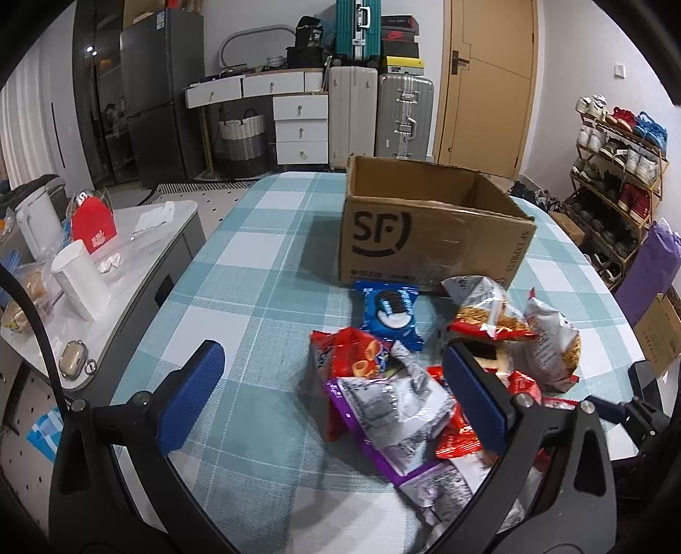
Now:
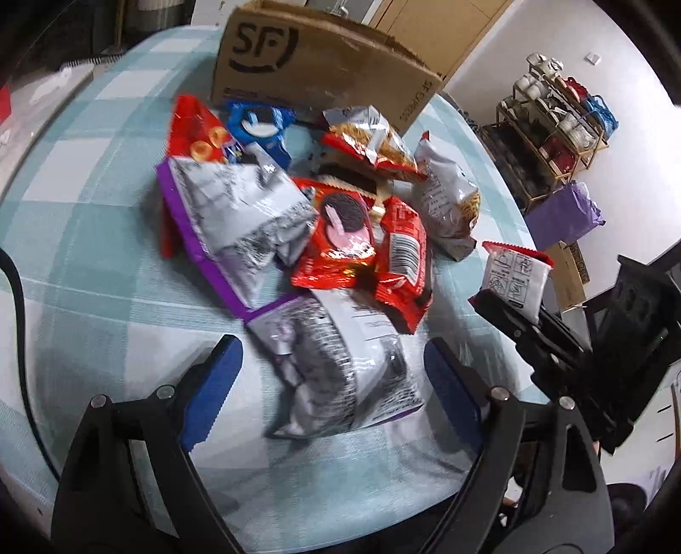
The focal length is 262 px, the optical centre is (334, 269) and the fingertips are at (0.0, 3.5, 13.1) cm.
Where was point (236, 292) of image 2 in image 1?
[395, 469]
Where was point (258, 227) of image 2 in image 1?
[417, 430]
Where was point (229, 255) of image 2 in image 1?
[393, 449]
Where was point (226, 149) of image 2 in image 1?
[378, 358]
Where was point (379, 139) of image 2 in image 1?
[495, 313]
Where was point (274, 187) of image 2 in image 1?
[426, 397]
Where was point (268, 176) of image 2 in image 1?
[419, 385]
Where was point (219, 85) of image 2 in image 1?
[346, 267]
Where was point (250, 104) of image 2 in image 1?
[378, 286]
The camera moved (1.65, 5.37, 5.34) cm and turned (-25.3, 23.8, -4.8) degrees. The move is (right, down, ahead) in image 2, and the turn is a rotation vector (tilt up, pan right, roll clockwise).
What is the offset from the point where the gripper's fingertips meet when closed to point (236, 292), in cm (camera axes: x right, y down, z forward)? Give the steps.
In image 1: (395, 469)
Lens distortion: too large to triangulate
Depth ≈ 13.1 cm
Right of the camera ≈ -5.1 cm
Down from the camera ≈ 1.2 cm
From the fingertips = (right, down, depth) - fingertips = (-5.1, 1.2, 13.1) - (0.0, 3.5, 13.1) = (-5.1, -2.3, 0.0) cm
If I closed now, would that point be between the fingertips? no
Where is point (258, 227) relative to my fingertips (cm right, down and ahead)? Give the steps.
In image 1: (417, 430)
Lens distortion: too large to triangulate
Depth ≈ 12.1 cm
Right of the camera ≈ -3.7 cm
Down from the camera ≈ -2.0 cm
From the fingertips = (right, down, depth) - fingertips = (-3.7, -2.0, 12.1) - (0.0, 3.5, 13.1) = (-3.7, -5.5, -1.0) cm
If I closed now, would that point be between the fingertips? no
